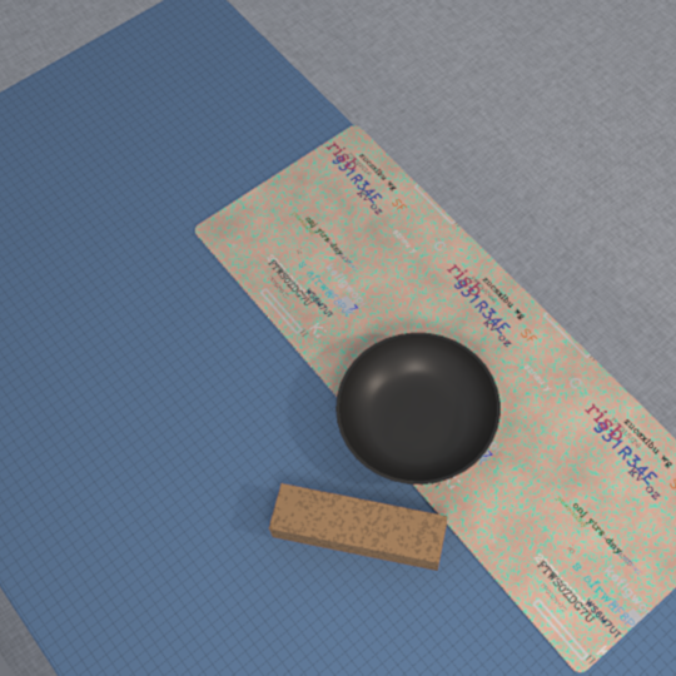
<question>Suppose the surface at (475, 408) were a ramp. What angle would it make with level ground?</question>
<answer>around 37 degrees</answer>
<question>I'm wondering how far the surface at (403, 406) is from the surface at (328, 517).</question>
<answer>around 12.4 centimetres</answer>
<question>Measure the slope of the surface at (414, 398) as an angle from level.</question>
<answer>around 0 degrees</answer>
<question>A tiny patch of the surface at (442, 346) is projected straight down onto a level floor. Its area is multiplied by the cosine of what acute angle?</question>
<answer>around 59 degrees</answer>
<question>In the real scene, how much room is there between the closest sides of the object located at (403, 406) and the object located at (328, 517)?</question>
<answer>around 1.9 centimetres</answer>
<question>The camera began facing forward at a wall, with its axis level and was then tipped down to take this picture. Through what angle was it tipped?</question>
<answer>around 63 degrees</answer>
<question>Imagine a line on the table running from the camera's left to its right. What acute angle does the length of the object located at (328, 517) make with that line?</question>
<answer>around 14 degrees</answer>
